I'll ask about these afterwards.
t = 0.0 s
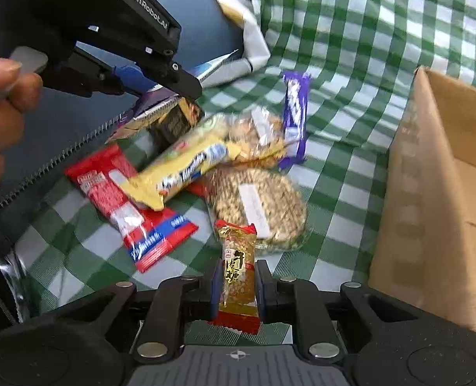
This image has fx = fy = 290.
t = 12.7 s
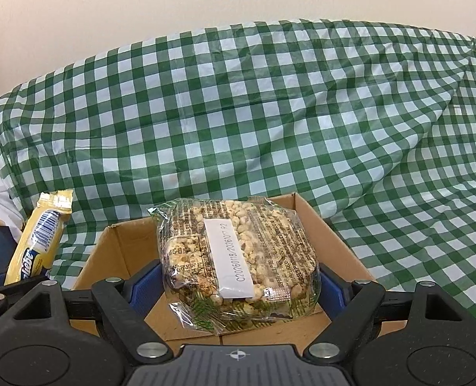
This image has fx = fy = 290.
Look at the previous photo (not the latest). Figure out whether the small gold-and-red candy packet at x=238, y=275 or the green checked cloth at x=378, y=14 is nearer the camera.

The small gold-and-red candy packet.

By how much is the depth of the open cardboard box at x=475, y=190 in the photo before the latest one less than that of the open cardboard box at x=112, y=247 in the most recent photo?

10.9 centimeters.

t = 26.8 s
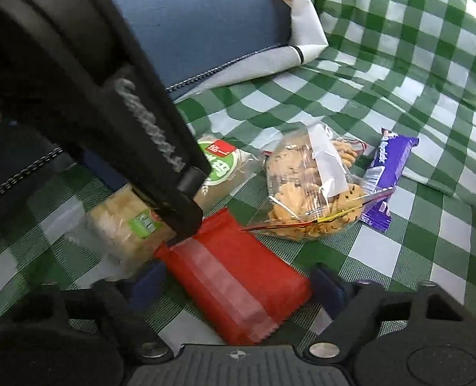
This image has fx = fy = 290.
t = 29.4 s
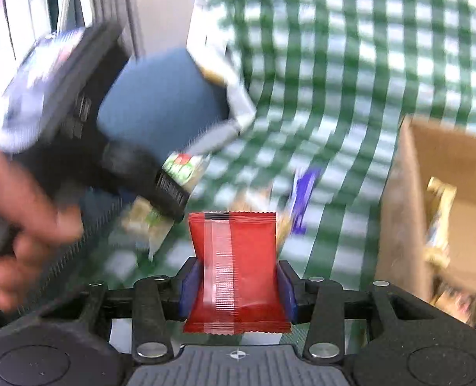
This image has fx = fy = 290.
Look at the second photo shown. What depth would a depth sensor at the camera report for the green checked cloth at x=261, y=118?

61.9 centimeters.

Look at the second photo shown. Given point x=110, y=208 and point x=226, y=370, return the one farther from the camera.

Point x=110, y=208.

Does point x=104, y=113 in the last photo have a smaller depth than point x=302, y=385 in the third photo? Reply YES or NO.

NO.

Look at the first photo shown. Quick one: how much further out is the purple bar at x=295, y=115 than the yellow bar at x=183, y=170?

6.9 centimeters.

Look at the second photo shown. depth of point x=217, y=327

10.9 centimeters.

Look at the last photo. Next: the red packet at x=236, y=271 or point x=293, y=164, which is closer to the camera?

The red packet at x=236, y=271.

